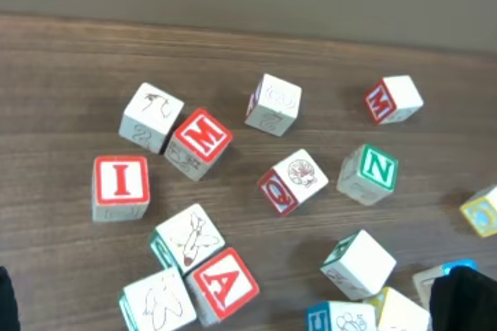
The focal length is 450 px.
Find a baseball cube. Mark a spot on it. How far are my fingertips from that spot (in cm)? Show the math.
Where the fingertips would meet: at (226, 290), depth ≈ 9.5 cm
Baseball cube: at (357, 268), depth ≈ 28.0 cm
Ahead = object depth − fingertip depth = 28.0 − 9.5 = 18.5 cm
Right of the fingertips ≈ 8.1 cm
Down from the fingertips ≈ 5.2 cm
Distance = √(ahead² + right² + down²) = √(18.5² + 8.1² + 5.2²) = 20.9 cm
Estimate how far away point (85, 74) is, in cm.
32.2
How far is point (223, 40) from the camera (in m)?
0.38
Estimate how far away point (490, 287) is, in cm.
8.1
